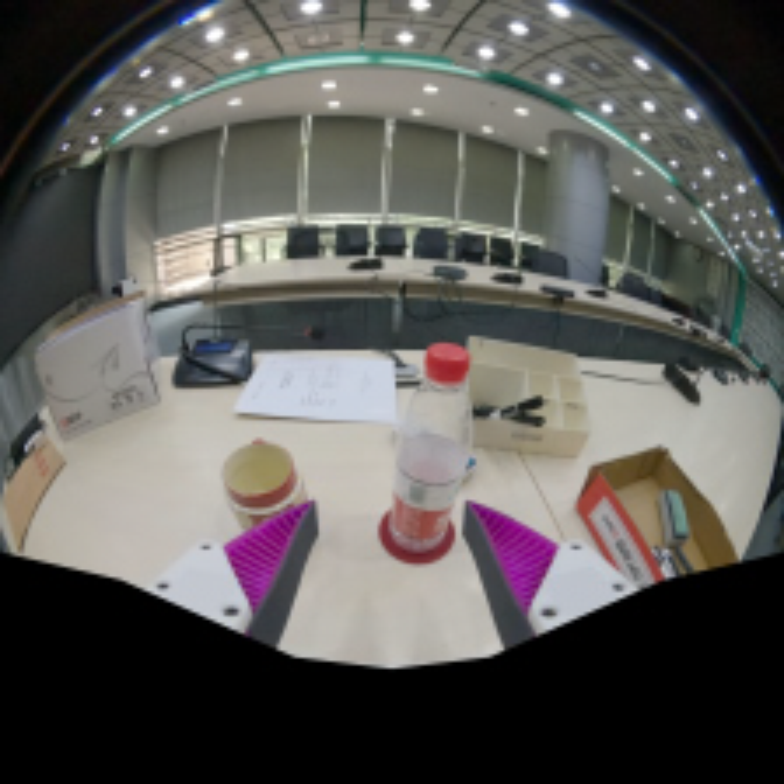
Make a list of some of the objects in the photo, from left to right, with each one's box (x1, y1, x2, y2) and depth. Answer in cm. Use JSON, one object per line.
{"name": "white paper sheet", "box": [234, 357, 396, 424], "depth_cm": 58.1}
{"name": "black office chair", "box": [287, 224, 322, 259], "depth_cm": 368.5}
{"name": "black office chair", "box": [336, 224, 368, 256], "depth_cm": 408.5}
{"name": "black office chair", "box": [374, 224, 406, 256], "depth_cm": 433.4}
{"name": "red round coaster", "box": [378, 511, 455, 564], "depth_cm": 31.7}
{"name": "plastic bottle", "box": [388, 343, 472, 556], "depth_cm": 21.4}
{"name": "black office chair", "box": [413, 228, 448, 259], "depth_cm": 429.6}
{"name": "black office chair", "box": [455, 231, 486, 262], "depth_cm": 475.0}
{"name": "beige organizer box", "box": [469, 336, 592, 458], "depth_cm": 49.9}
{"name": "black office chair", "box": [490, 238, 514, 266], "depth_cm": 496.9}
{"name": "black office chair", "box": [518, 242, 539, 270], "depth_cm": 503.8}
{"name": "black office chair", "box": [528, 248, 567, 280], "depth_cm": 300.7}
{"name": "black office chair", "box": [616, 273, 651, 301], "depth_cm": 279.1}

